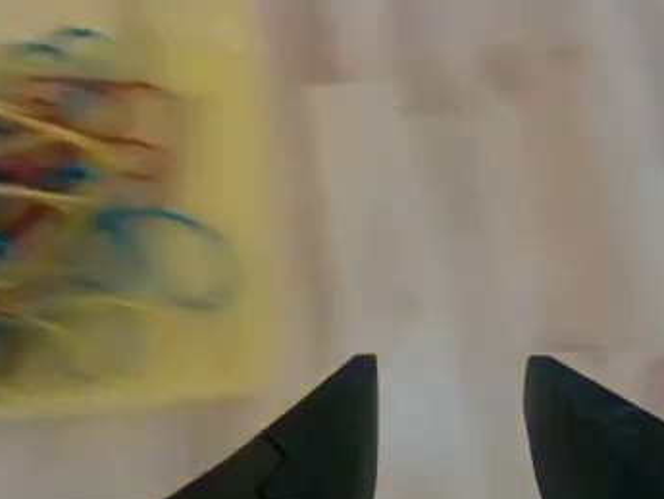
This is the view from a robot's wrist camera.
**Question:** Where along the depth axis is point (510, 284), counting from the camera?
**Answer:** Approximately 10.8 in.

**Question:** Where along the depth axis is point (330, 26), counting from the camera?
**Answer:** Approximately 12.4 in.

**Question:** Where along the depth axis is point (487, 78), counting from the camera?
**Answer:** Approximately 12.2 in.

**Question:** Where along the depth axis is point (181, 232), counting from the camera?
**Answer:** Approximately 10.9 in.

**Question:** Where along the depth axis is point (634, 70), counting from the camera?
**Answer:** Approximately 12.4 in.

